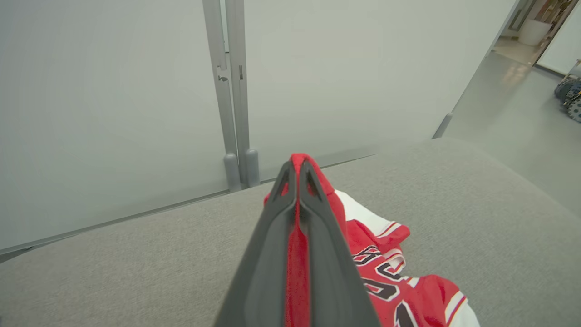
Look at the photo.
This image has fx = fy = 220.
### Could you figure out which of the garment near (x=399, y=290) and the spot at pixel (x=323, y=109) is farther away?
spot at pixel (x=323, y=109)

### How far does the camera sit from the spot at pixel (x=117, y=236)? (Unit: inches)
13.1

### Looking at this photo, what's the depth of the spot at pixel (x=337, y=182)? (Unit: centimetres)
45.1

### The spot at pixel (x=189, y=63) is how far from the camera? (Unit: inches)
18.5

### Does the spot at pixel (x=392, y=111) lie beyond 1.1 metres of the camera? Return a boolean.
false

